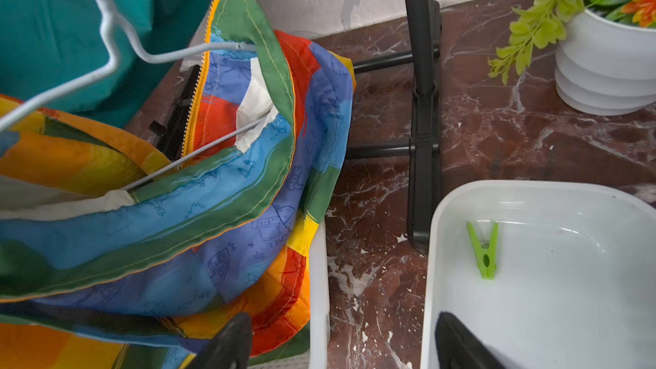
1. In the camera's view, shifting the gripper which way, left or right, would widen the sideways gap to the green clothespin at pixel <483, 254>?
Left
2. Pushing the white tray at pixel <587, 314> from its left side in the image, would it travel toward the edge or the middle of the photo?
The edge
